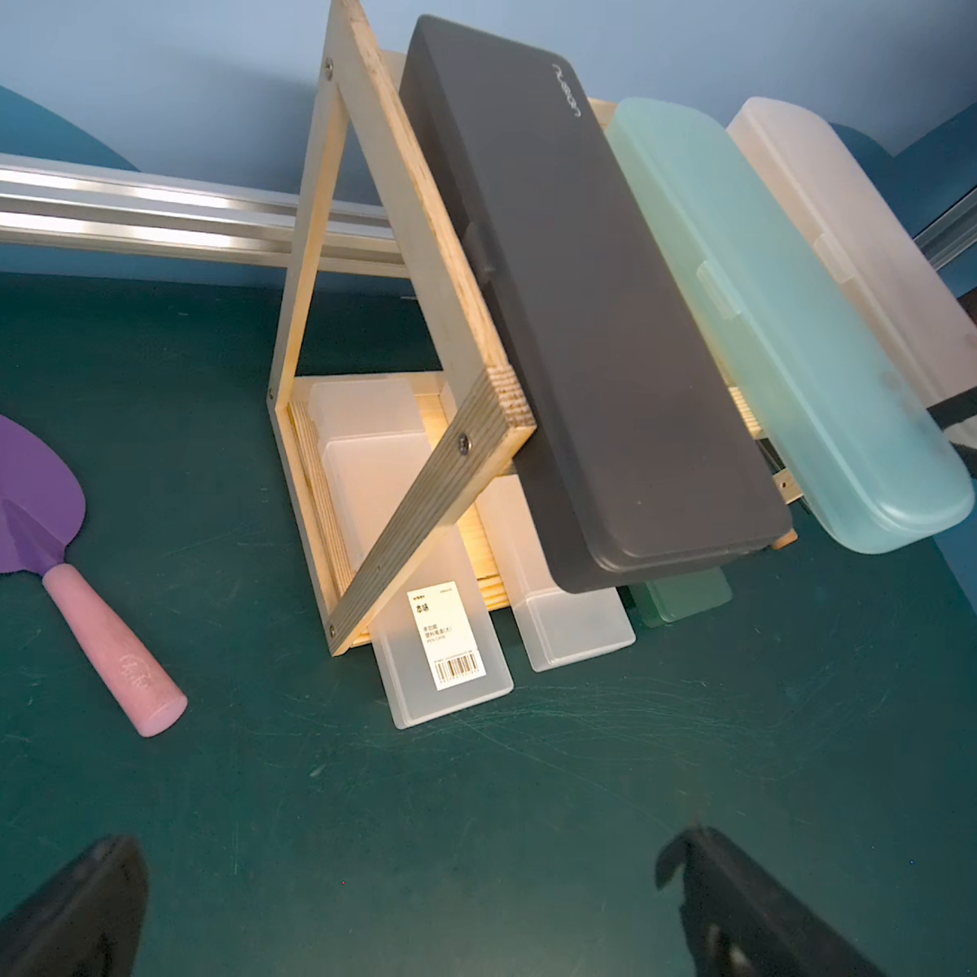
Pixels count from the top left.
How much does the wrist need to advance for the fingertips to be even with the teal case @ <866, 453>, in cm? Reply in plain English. The gripper's remaining advance to be level with the teal case @ <866, 453> is 12 cm.
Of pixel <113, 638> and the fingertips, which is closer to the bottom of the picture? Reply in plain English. The fingertips are closer to the bottom edge than pixel <113, 638>.
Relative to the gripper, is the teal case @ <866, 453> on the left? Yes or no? No
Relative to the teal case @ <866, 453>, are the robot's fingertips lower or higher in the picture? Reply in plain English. In the picture, the robot's fingertips appear lower than the teal case @ <866, 453>.
